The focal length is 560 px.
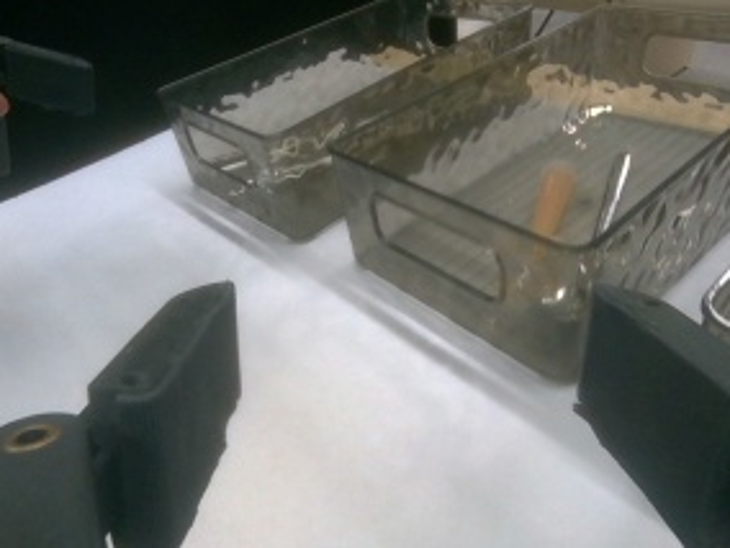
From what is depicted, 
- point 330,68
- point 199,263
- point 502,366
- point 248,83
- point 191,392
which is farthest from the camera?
point 330,68

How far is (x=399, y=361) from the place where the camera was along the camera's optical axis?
0.890 feet

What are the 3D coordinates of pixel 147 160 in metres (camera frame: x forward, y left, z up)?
(0.500, 0.195, 0.102)

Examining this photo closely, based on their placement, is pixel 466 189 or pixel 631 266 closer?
pixel 631 266

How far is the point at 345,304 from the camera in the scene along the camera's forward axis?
0.310 meters

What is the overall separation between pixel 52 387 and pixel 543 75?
1.197ft

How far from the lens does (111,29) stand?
0.899 m

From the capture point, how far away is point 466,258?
1.067 feet

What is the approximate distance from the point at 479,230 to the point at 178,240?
240 millimetres

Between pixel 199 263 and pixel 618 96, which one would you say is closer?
pixel 199 263

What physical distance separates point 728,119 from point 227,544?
0.399 meters

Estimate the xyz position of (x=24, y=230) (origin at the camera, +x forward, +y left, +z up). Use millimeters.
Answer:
(433, 267, 34)

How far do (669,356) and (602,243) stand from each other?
13.2cm

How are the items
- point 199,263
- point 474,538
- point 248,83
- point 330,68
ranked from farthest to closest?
1. point 330,68
2. point 248,83
3. point 199,263
4. point 474,538

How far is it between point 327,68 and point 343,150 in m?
0.239

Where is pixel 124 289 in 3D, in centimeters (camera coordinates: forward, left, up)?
(35.4, 15.3, -1.0)

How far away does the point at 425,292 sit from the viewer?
0.289 m

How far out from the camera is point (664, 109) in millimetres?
406

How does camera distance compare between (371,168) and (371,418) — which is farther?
(371,168)

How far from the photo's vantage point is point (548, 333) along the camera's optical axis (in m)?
0.229

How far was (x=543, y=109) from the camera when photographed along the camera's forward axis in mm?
407

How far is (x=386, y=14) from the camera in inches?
20.83

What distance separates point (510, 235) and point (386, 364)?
0.094 meters
